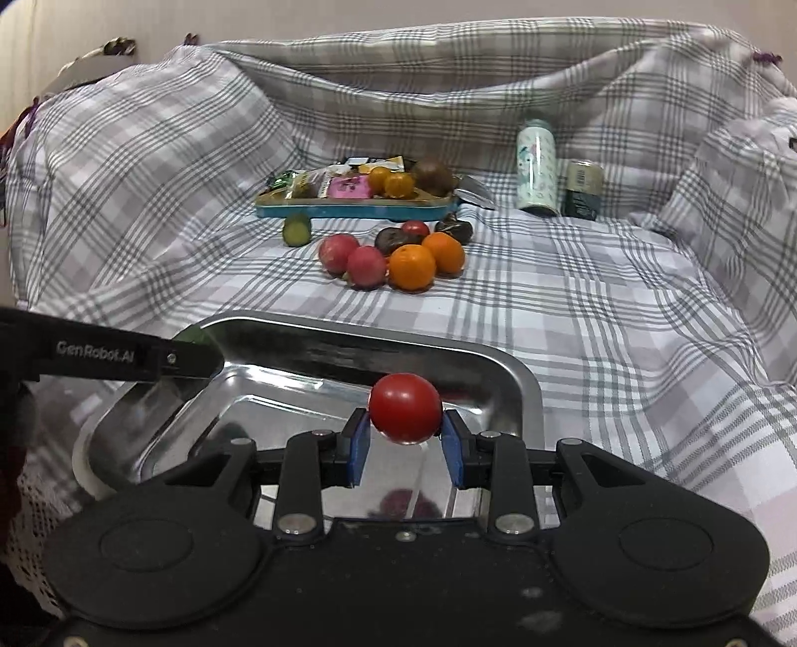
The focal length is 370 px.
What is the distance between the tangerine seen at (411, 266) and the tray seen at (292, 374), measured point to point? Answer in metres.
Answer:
about 0.134 metres
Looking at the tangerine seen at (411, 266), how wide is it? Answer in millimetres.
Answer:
about 41 millimetres
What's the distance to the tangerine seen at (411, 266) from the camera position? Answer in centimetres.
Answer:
about 31.5 centimetres
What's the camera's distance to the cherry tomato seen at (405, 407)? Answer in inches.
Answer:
about 5.5 inches
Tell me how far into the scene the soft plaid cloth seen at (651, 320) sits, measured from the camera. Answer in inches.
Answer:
about 11.2 inches
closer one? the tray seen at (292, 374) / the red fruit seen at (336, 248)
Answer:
the tray
